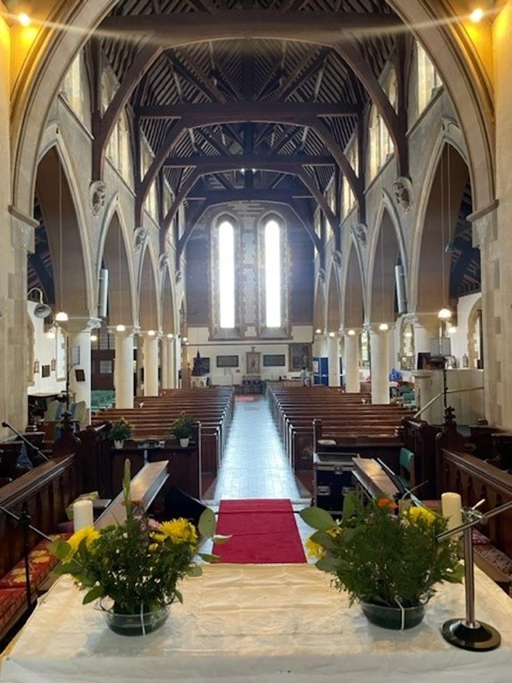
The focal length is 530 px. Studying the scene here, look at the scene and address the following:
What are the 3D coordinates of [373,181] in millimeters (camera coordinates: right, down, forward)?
(3116, -4228, 14055)

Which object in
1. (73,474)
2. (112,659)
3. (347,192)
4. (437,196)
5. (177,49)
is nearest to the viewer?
(112,659)

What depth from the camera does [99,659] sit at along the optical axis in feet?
5.11

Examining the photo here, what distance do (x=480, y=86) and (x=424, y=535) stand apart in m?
6.33

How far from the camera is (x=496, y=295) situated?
21.0 ft

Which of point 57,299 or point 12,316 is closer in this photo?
point 12,316

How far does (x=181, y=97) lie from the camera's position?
16.9 m

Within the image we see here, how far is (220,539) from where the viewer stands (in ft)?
6.50

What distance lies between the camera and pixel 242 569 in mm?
2207

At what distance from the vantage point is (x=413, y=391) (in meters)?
17.4

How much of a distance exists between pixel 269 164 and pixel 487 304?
12629 millimetres

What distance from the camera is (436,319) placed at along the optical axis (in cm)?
1075

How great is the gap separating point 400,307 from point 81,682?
34.3ft

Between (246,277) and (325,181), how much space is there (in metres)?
8.83

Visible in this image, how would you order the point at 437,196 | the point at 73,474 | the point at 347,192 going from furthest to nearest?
the point at 347,192, the point at 437,196, the point at 73,474

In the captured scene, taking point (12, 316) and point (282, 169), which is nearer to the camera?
point (12, 316)

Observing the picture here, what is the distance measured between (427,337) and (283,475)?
411 centimetres

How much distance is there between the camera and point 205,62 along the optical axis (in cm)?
1595

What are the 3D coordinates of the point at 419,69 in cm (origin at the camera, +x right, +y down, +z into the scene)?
(323, -538, 1051)

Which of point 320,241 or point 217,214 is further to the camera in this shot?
point 217,214

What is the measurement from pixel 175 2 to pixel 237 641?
47.3ft

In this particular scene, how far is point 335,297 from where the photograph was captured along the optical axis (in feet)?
73.0

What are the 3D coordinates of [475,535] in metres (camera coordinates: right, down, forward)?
(1.79, 1.59, 4.34)
